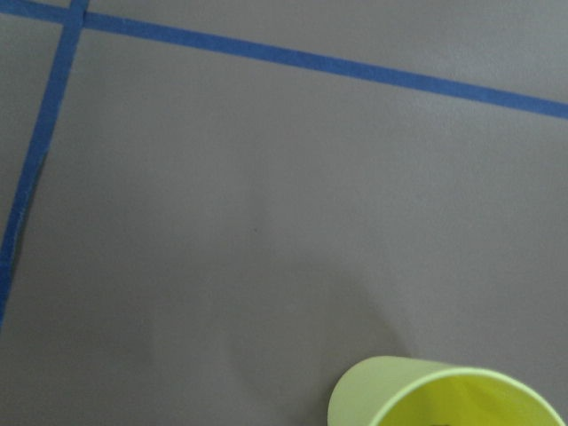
Camera distance of the surface at [469, 274]? (in mm)

approximately 223 millimeters

Is the surface at [440, 291] at less than 100 millimeters from the camera? (yes/no)

no

Judging from the image, how far is the surface at [38, 292] from the surface at [123, 52]? (in mm)

approximately 132 millimeters

What's the camera depth reading for the surface at [67, 177]? (in mm)

approximately 210 millimeters

Please give distance of the surface at [440, 291] from the surface at [79, 314]. (in mm)

approximately 184 millimeters

